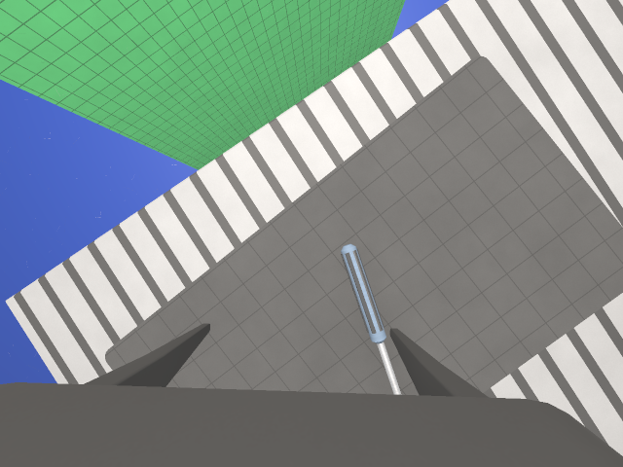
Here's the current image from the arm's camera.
Operator: The screwdriver sits on which side of the fingers, left or right?
Robot: right
Operator: Aligning with pixel x=519, y=150. Lateral correction? Vertical correction in metres?
Robot: right by 0.16 m and up by 0.11 m
Operator: Shift needed to aim at pixel x=551, y=387, excluding any forward motion in metres?
Robot: right by 0.19 m and down by 0.07 m
Operator: Say how far the tool tip is from pixel x=263, y=264. (Unit: metres)
Robot: 0.08 m
Operator: How far ahead along the tool axis is the screwdriver from the TCP in metres?
Robot: 0.05 m
